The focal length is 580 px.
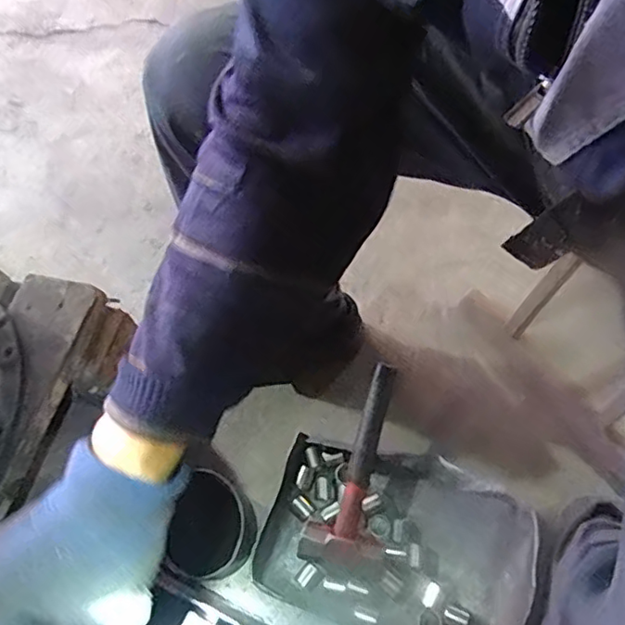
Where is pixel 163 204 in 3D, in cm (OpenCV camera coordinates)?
(-25.6, -18.5, 100.4)

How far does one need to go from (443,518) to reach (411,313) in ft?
0.957

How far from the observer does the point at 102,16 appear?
1228 mm

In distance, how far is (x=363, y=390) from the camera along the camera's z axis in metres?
0.824

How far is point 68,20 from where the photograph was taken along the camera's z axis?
4.061 ft

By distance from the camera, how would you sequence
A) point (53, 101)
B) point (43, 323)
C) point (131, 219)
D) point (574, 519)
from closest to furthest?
1. point (574, 519)
2. point (43, 323)
3. point (131, 219)
4. point (53, 101)

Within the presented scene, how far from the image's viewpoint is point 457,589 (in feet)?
2.262

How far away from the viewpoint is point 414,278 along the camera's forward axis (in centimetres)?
87.3

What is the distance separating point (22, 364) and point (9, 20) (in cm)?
93.8

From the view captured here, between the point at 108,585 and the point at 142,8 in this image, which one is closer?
the point at 108,585

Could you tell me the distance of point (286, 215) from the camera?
0.332 meters

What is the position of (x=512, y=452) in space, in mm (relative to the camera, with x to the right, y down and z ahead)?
(255, 178, 745)

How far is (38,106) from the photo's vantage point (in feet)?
3.777

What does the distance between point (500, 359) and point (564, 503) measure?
20.4 cm

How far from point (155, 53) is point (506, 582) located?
64.9 cm

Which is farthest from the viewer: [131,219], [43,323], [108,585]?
[131,219]

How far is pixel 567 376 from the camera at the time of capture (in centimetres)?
77.6

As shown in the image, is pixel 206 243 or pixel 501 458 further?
pixel 501 458

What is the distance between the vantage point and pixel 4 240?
39.82 inches

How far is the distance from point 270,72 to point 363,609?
597mm

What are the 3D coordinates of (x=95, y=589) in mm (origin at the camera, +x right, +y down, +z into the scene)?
(-109, 139, 294)

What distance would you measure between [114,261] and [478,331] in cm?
59.1
